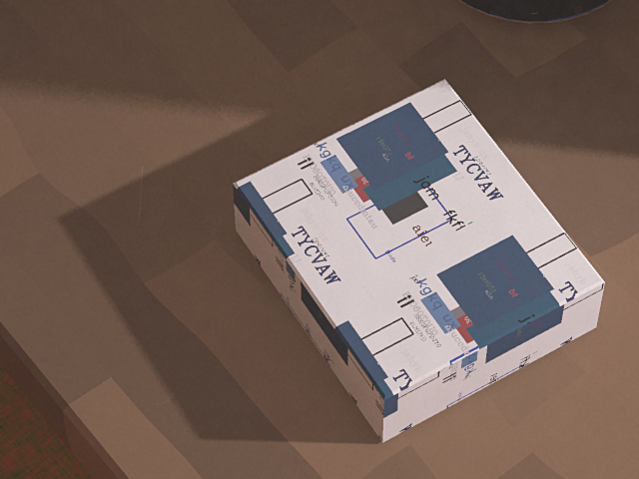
The box at (x=416, y=257) to pixel (x=50, y=226), how far? Tell me briefly.
Answer: The straight-line distance between the box at (x=416, y=257) and pixel (x=50, y=226) is 4.5 inches.
camera to the box at (x=416, y=257) distance pls
Tell me briefly.
Answer: The box at (x=416, y=257) lies at roughly 24.7 inches from the camera.
What's the length of the vector from pixel (x=502, y=171) to pixel (x=242, y=311)? Tell me briefly.
Answer: A straight line from pixel (x=502, y=171) to pixel (x=242, y=311) would be 3.4 inches long.
How far apart, point to point, are pixel (x=531, y=246) and pixel (x=568, y=415)? Tell me briefly.
Answer: The segment joining pixel (x=531, y=246) and pixel (x=568, y=415) has a length of 1.9 inches.
At what distance from the camera does pixel (x=531, y=246) appear? Tell me briefly.
Answer: From the viewpoint of this photo, pixel (x=531, y=246) is 24.8 inches away.
Could you work out the distance between pixel (x=274, y=417) and pixel (x=517, y=246)? Tell me briefly.
Answer: The Euclidean distance from pixel (x=274, y=417) to pixel (x=517, y=246) measures 3.3 inches.
Work out how far pixel (x=274, y=417) is from the camera's viewpoint. Tell me briefly.
Answer: The estimated depth of pixel (x=274, y=417) from the camera is 24.8 inches.
